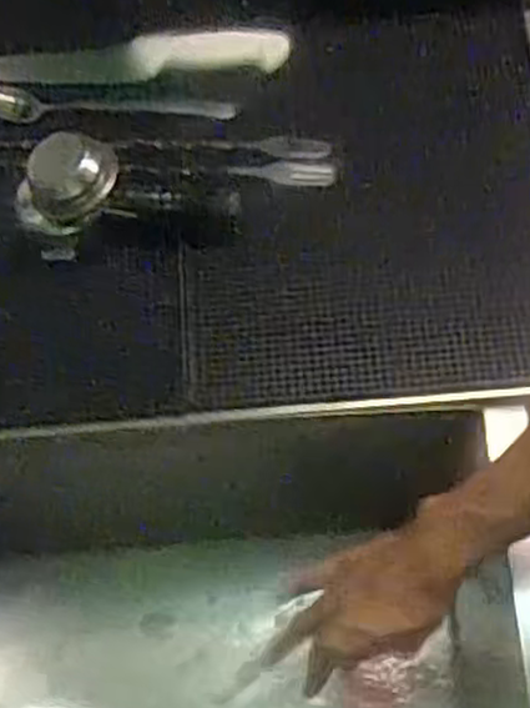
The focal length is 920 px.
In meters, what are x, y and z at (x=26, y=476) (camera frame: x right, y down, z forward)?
(-0.217, 0.113, 0.838)

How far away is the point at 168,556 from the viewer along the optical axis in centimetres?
87.5

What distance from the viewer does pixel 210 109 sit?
0.783m

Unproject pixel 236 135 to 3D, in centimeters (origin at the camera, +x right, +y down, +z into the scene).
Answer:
(-2.1, -16.7, 75.9)

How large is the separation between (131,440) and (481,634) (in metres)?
0.388

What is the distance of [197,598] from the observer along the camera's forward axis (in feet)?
2.780

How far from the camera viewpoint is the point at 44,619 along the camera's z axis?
85.8cm

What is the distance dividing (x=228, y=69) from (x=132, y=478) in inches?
14.26

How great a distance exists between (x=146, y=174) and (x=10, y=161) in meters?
0.115

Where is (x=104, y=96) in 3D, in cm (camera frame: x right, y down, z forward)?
(-12.9, -20.3, 79.0)

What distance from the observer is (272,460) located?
862 mm

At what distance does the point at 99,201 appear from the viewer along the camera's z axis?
0.692 meters

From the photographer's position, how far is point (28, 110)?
0.783m

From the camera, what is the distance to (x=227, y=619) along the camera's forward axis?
0.832m

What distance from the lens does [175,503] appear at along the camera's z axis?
869mm

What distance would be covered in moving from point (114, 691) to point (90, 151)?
455mm

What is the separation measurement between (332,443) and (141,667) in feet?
0.888
